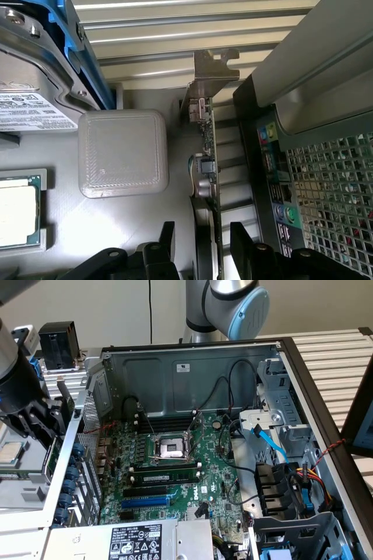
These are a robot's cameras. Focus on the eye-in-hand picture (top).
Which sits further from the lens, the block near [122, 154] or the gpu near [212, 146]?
gpu
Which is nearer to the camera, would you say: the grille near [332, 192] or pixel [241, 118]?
grille near [332, 192]
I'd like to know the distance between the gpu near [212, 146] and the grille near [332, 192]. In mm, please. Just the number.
78
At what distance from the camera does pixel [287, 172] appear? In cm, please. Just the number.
18.0
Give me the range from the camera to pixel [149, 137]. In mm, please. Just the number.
73
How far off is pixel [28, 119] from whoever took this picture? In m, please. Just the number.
0.151
